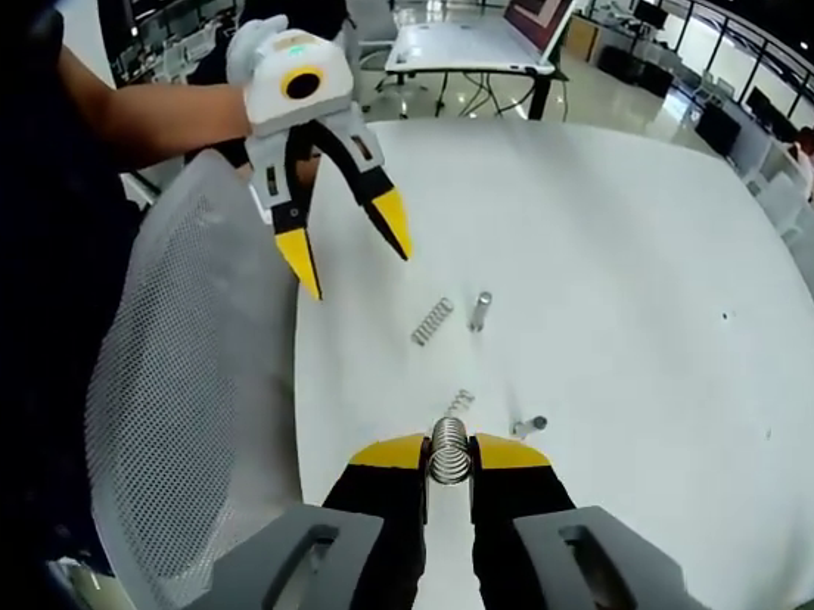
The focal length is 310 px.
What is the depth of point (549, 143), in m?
0.51
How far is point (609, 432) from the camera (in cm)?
25.9
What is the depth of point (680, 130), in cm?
252.1
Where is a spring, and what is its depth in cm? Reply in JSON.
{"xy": [441, 313], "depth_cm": 31.8}
